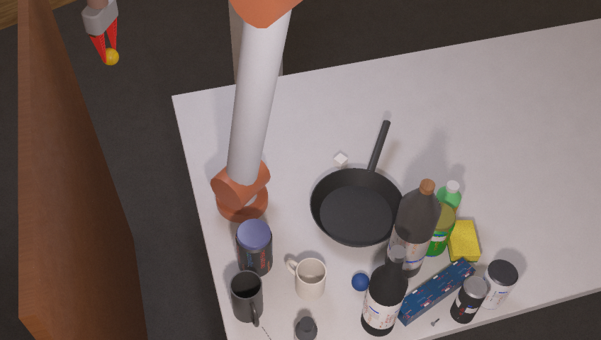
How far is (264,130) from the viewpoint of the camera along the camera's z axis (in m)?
1.248

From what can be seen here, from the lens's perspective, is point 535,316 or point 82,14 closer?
point 82,14

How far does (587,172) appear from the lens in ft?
5.338

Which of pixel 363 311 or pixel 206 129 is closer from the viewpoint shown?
pixel 363 311

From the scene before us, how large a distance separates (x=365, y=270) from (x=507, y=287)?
0.325 meters

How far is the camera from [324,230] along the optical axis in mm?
1459

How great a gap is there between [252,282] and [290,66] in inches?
70.28

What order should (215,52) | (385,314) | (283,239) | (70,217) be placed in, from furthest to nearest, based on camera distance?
(215,52)
(283,239)
(385,314)
(70,217)

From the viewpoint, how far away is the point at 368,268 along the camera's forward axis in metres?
1.420

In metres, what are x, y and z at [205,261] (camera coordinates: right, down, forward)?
(-0.358, 0.345, 2.221)

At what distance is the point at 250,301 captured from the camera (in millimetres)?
1245

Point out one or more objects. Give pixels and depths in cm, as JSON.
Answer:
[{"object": "bottle", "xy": [385, 295], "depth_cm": 116.6}]

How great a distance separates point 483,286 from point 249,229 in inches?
20.42

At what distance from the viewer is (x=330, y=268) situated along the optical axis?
141.6 cm

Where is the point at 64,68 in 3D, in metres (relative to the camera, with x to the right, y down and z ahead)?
(-0.584, -0.252, 1.466)

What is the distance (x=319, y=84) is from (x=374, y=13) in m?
1.553

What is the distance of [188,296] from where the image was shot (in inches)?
83.87

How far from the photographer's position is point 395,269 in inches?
44.25
